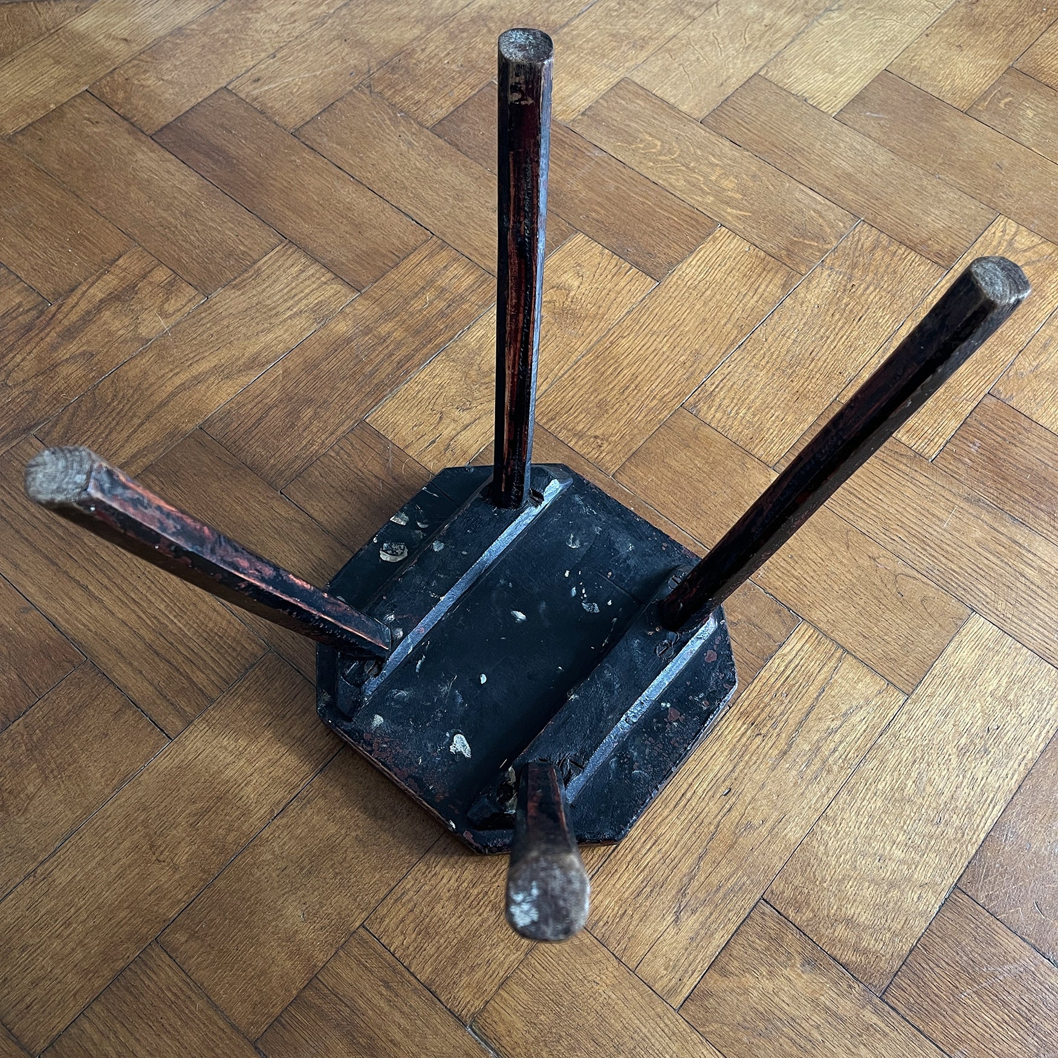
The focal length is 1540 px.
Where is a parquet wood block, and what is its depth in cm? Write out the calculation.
Location: (739, 812)
Endpoints: (624, 960), (853, 659)
Span in pixels = sqrt((853 - 624)**2 + (960 - 659)**2) = 378 px
Actual span ~ 21.6 cm
Depth = focal length * actual span / span in pixels = 1540 * 21.6 / 378 = 88.0 cm
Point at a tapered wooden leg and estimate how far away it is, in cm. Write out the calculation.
Location: (520, 249)
Endpoints: (511, 503), (528, 29)
Span in pixels = sqrt((528 - 511)**2 + (503 - 29)**2) = 474 px
Actual span ~ 22.6 cm
Depth = focal length * actual span / span in pixels = 1540 * 22.6 / 474 = 73.4 cm
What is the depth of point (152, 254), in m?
1.036
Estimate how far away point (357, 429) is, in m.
0.979
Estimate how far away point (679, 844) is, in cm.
87.2
